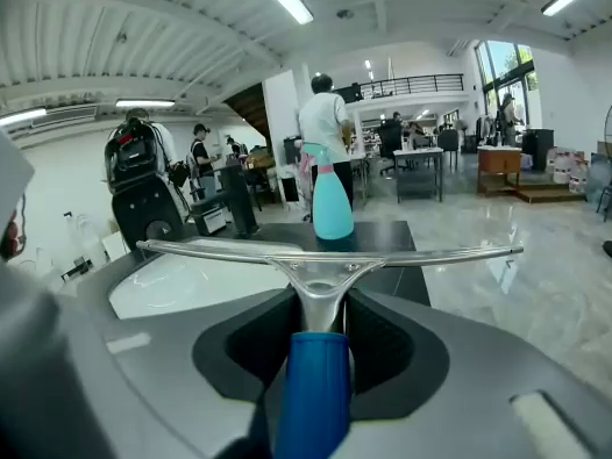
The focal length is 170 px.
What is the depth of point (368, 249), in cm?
30.9
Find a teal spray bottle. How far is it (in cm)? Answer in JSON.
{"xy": [331, 208], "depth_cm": 34.0}
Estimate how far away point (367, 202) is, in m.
2.87
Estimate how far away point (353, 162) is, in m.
2.75
